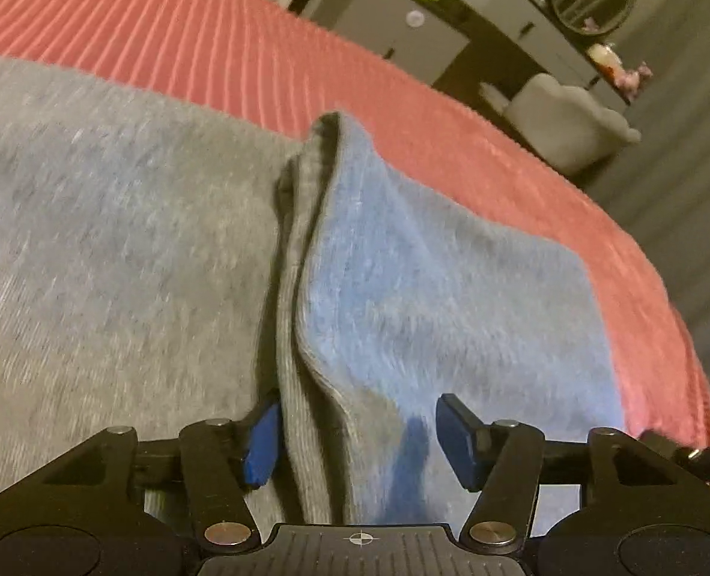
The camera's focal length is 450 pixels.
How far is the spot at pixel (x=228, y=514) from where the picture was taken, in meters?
0.066 meters, roughly.
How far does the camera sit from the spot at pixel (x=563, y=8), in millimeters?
Roughly 1425 millimeters from the viewpoint.
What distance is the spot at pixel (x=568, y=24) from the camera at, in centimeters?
Roughly 147.9 centimeters.
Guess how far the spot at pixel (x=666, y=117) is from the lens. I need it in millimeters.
The spot at pixel (x=666, y=117) sits about 1248 millimeters away.
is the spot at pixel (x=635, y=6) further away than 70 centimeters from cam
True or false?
true
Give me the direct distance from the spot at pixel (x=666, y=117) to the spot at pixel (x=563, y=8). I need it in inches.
Around 24.5 inches.
